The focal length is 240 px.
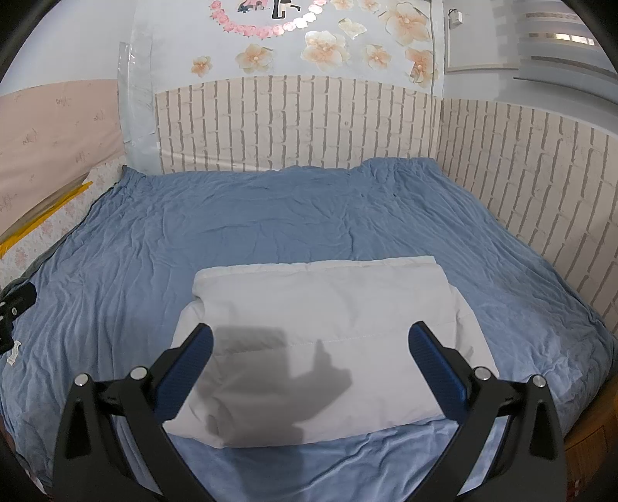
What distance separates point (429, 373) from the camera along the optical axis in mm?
82

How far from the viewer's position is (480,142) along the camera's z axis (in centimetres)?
90.1

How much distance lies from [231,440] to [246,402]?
0.193 ft

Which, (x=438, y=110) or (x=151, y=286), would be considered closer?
(x=151, y=286)

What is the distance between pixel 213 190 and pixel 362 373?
3.507ft

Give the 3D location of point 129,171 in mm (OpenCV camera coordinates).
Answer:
(-1142, -531, 1114)

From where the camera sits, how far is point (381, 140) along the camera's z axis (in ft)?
4.315

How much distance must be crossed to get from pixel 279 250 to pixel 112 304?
1.630ft

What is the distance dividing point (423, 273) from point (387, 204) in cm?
64.5

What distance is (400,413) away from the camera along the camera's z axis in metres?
0.230

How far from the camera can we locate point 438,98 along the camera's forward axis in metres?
1.129

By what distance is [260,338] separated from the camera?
0.284 meters

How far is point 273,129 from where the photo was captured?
48.80 inches

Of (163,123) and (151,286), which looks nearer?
(151,286)

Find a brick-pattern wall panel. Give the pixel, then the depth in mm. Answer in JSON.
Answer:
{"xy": [309, 128], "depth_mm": 1248}

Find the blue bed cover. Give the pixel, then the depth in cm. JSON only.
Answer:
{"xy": [270, 216], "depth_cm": 85.1}

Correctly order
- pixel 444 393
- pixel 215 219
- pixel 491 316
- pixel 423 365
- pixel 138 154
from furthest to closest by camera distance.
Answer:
pixel 138 154
pixel 215 219
pixel 491 316
pixel 423 365
pixel 444 393

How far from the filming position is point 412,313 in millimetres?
315

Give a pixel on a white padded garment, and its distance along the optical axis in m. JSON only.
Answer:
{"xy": [321, 340], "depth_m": 0.280}

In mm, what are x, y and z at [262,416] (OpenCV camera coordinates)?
(-53, 181, 218)
